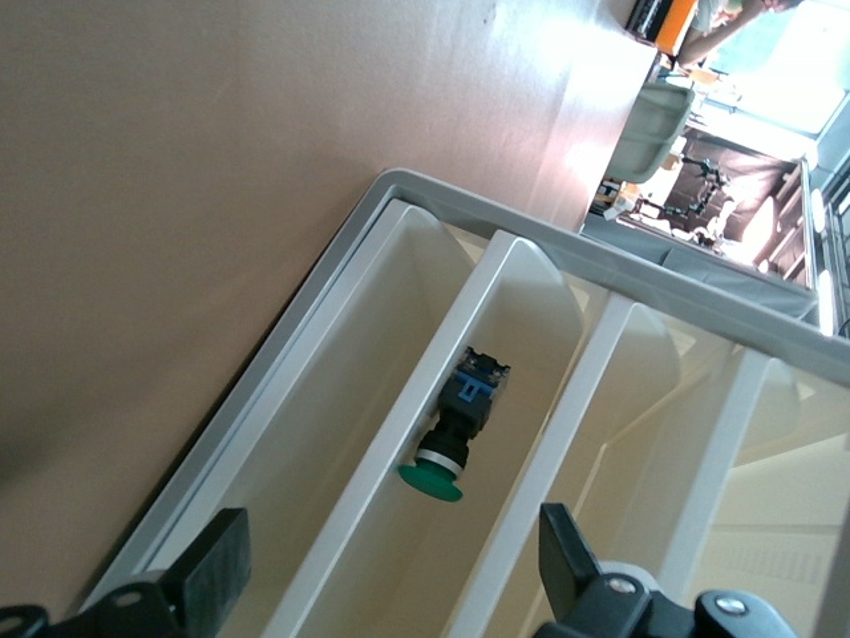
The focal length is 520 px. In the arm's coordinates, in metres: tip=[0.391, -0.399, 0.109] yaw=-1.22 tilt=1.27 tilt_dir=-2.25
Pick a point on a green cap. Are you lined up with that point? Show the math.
Green cap: pixel (429, 477)
Where the gripper would land if it went straight down: (138, 356)
Error right in the image ≈ 0.039 m
Error up in the image ≈ -0.110 m
Image right, in the arm's axes = (cos(yaw), sin(yaw)) = (cos(-1.22), sin(-1.22)) = (0.344, -0.939)
Image up, in the arm's axes = (-sin(yaw), cos(yaw)) = (0.939, 0.344)
Move = error right × image right + error up × image up = 0.039 × (0.344, -0.939) + (-0.110) × (0.939, 0.344) = (-0.090, -0.074) m
New position = tip + move = (0.391, -0.399) + (-0.090, -0.074) = (0.301, -0.473) m
Length of the move = √((-0.090)² + (-0.074)²) = 0.117 m
Lined up (within 0.02 m)? 0.117 ≥ 0.02, so no
